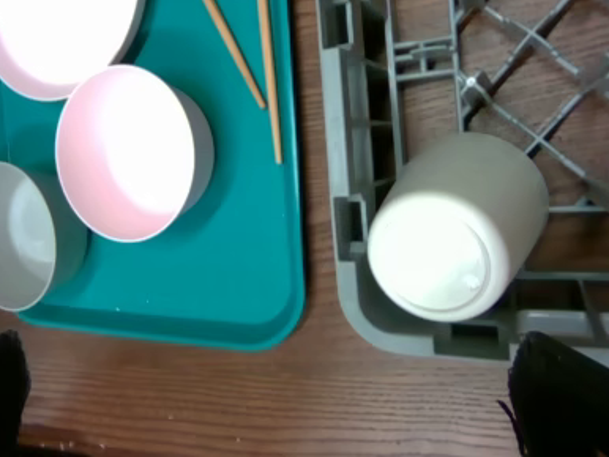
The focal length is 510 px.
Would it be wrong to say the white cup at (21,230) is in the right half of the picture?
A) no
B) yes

B

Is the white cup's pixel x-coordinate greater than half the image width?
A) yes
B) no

B

